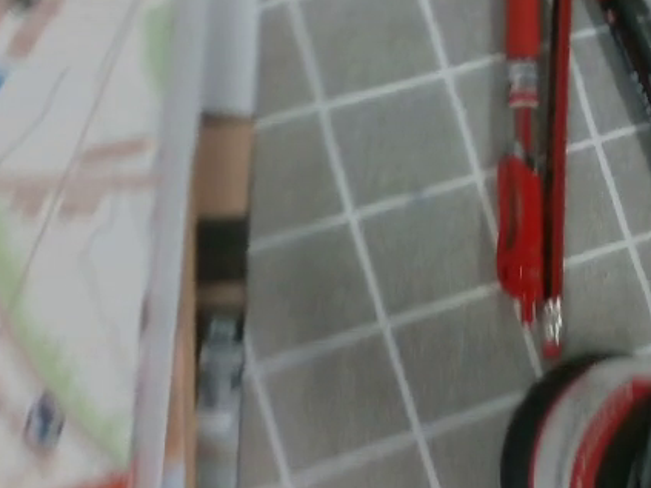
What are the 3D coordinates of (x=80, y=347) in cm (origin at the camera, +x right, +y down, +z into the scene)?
(-7.1, 3.0, 27.6)

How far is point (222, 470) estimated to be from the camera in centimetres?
30.4

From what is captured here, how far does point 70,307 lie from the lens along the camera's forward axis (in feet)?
0.91

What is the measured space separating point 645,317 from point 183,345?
16.4 cm

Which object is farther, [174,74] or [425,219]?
[425,219]

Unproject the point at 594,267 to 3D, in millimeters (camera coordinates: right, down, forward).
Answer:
(97, 8, 331)

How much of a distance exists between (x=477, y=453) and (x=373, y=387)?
43mm

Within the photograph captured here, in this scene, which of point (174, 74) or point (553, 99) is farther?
point (553, 99)

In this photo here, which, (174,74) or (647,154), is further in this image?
(647,154)

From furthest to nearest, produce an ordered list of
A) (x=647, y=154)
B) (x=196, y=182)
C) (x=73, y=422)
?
(x=647, y=154)
(x=196, y=182)
(x=73, y=422)

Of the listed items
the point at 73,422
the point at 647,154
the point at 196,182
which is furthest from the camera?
the point at 647,154

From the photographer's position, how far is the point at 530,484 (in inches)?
11.55

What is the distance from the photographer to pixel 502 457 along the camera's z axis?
12.56 inches

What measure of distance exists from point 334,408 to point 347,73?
117mm

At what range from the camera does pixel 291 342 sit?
31.4 cm

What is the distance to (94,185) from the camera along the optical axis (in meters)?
0.28

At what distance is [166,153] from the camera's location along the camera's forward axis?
0.947ft

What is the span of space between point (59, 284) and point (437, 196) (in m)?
0.13

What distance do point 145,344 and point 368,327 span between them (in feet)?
0.25

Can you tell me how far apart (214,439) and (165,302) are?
0.05 metres

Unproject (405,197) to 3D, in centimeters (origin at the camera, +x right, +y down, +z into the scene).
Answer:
(2.8, -1.6, 32.5)

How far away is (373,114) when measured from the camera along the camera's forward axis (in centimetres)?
32.7

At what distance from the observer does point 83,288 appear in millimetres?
278
